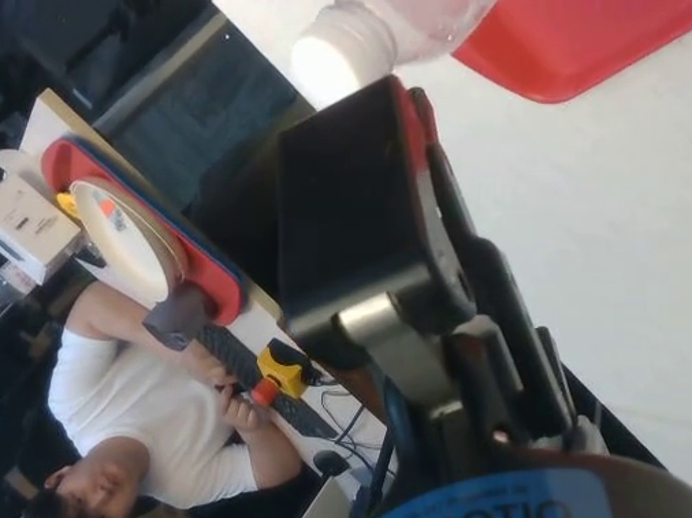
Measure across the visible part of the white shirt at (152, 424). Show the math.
Actual span: about 54.0 cm
Edge pixels: (56, 365), (256, 488)
Span in the image = sqrt((256 - 56)^2 + (488 - 365)^2) = 235 px
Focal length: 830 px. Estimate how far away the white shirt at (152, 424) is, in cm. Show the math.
Depth = focal length * actual span / span in the image = 830 * 54.0 / 235 = 190.7 cm
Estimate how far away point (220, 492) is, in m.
2.011
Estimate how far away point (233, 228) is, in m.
1.684
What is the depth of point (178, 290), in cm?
139.4
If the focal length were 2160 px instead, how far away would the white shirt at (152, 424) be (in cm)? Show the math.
Depth = focal length * actual span / span in the image = 2160 * 54.0 / 235 = 496.3 cm
